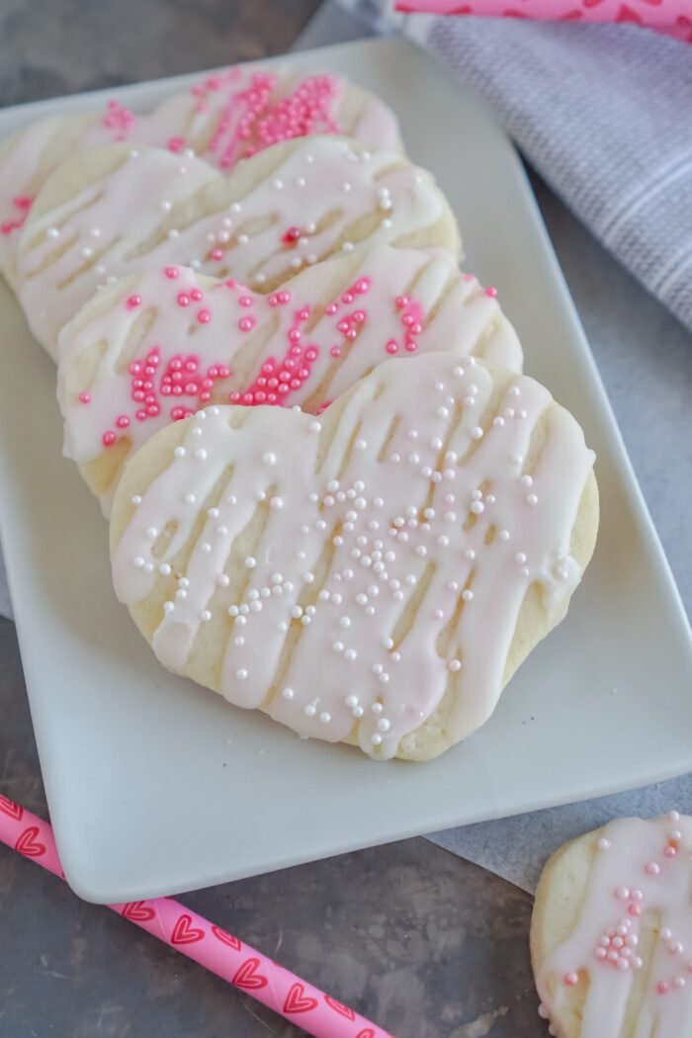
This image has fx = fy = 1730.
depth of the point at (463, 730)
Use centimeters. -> Approximately 26.7 centimeters
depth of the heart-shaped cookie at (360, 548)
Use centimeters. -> Approximately 26.9 centimeters
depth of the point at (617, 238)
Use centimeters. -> Approximately 31.2 centimeters
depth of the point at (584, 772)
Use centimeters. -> Approximately 27.1 centimeters
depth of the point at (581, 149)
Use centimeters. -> Approximately 31.1 centimeters
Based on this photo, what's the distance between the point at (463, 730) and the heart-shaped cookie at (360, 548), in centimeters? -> Approximately 3.2 centimeters
